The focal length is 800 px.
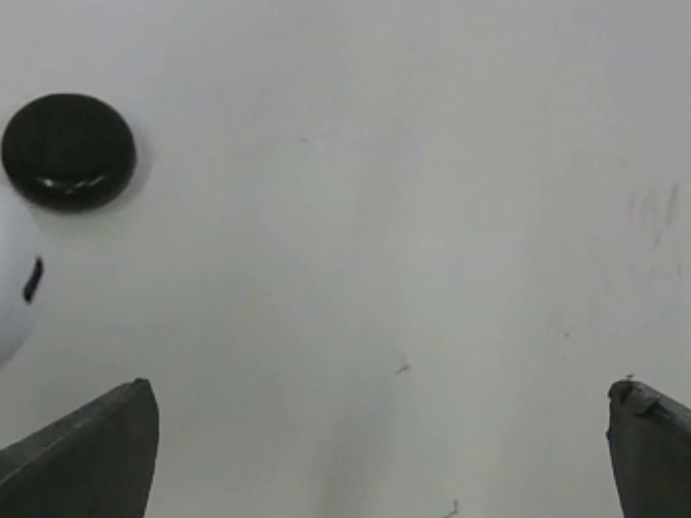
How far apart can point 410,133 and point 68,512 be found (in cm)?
27.0

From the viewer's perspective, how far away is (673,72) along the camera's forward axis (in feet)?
1.288

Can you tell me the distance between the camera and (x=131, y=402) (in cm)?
13.5

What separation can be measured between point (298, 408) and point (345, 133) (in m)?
0.124

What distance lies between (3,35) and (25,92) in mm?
31

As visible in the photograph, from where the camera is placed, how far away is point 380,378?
0.991ft

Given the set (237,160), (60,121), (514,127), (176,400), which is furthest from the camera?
(514,127)

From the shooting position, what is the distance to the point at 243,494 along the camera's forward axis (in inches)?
10.89

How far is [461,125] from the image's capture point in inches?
14.14

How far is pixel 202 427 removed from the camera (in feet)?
0.935

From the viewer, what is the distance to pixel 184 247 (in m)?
0.315

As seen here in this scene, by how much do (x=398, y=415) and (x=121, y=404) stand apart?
17.9cm

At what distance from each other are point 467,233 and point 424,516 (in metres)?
0.119

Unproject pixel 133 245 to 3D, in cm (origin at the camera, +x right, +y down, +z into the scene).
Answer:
(-8.1, -0.5, 31.2)

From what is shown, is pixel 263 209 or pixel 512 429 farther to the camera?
pixel 263 209

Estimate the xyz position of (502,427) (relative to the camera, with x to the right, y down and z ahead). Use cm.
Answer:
(6.0, 6.5, 30.0)

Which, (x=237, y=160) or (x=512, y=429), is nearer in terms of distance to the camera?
(x=512, y=429)

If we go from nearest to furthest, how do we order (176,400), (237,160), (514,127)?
1. (176,400)
2. (237,160)
3. (514,127)

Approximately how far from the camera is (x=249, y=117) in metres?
0.346

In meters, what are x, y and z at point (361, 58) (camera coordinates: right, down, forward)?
(0.008, -0.091, 0.368)

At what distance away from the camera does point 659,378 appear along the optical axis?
1.043ft

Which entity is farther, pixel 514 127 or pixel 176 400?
pixel 514 127

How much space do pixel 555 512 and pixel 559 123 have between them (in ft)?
0.583
